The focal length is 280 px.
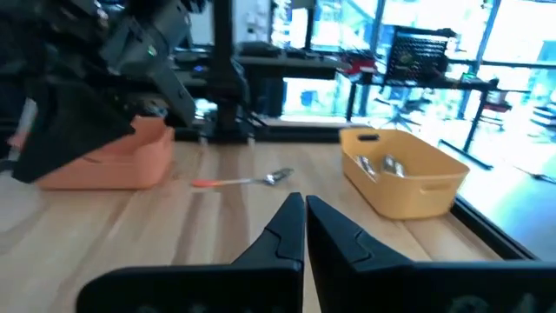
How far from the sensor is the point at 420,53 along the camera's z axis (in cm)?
211.2

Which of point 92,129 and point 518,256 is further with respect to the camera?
point 518,256

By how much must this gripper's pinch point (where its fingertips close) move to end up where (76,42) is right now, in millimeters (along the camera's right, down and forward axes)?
(-166, -105, 101)

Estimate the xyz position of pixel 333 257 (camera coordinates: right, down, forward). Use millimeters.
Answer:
(12, 24, 68)

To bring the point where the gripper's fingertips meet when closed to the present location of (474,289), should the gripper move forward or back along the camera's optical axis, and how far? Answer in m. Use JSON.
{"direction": "back", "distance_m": 0.073}

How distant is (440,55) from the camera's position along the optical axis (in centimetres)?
214.9

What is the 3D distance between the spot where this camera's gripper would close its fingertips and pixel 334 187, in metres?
0.398

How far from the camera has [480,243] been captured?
1.257 feet

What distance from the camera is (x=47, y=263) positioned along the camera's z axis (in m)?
0.302

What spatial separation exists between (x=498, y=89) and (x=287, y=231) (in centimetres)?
319.8

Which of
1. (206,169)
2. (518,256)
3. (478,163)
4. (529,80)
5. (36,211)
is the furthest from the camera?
(529,80)

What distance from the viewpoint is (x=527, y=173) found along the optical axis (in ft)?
8.555

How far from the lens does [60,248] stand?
323 millimetres

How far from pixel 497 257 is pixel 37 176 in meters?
0.494

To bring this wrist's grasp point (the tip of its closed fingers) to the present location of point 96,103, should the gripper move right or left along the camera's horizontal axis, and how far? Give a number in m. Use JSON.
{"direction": "left", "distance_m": 0.152}

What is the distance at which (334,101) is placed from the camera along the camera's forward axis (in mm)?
3384

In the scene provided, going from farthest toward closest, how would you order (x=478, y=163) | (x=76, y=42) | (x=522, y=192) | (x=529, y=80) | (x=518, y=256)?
(x=529, y=80) → (x=478, y=163) → (x=522, y=192) → (x=518, y=256) → (x=76, y=42)

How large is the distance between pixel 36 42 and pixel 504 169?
3339mm

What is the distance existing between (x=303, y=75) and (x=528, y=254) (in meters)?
0.850

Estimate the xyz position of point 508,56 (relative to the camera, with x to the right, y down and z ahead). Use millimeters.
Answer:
(2805, -1249, 3468)

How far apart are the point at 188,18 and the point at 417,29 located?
2169 millimetres

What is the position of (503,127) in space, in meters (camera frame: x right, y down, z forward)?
(2.774, -0.368, 3.512)

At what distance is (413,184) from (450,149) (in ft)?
10.189

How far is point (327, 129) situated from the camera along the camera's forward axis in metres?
0.743

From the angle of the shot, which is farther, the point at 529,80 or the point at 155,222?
the point at 529,80

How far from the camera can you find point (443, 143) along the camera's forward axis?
317.7 centimetres

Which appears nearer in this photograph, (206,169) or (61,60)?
(61,60)
